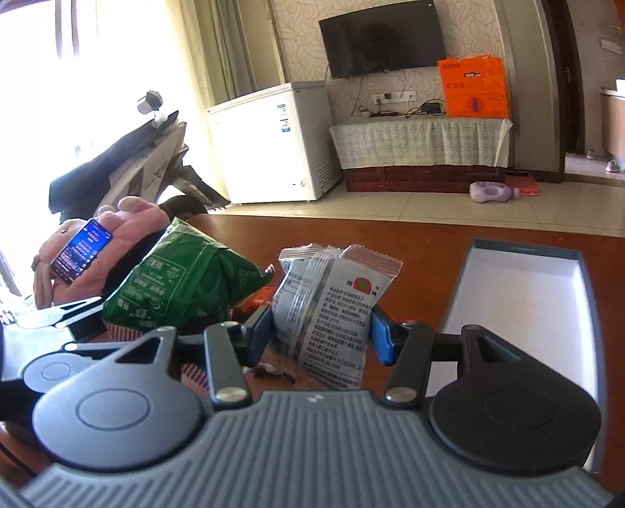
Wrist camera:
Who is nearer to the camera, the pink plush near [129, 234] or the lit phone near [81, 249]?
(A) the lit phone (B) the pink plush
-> (A) the lit phone
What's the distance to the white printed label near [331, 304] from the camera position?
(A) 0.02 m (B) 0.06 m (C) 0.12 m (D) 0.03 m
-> (C) 0.12 m
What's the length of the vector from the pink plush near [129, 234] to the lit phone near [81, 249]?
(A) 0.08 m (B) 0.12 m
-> (B) 0.12 m
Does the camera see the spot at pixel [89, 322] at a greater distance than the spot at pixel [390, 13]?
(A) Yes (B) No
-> (B) No
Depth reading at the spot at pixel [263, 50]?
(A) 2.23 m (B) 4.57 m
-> (A) 2.23 m
